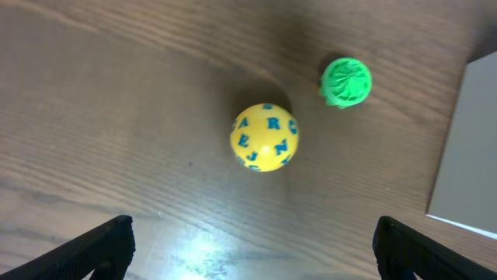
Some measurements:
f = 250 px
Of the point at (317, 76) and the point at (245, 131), the point at (317, 76) is lower.
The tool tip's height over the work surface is 0.185 m.
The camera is 0.283 m above the work surface.
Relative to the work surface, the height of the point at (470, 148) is 0.037 m.
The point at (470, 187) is 0.048 m above the work surface.
